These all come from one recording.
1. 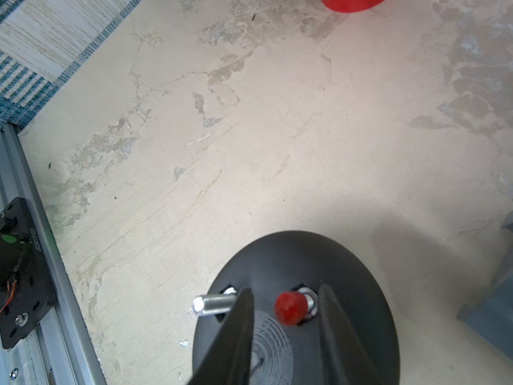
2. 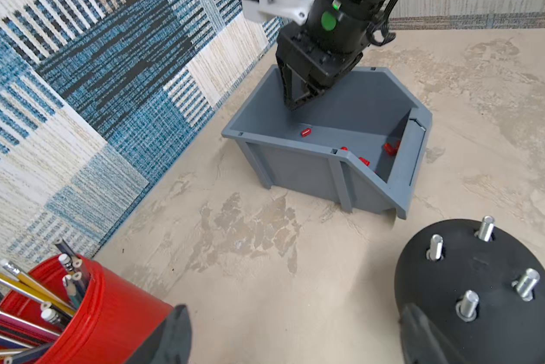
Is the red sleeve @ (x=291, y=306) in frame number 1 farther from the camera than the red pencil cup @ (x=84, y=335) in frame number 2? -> no
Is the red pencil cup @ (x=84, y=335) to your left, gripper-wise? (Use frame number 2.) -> yes
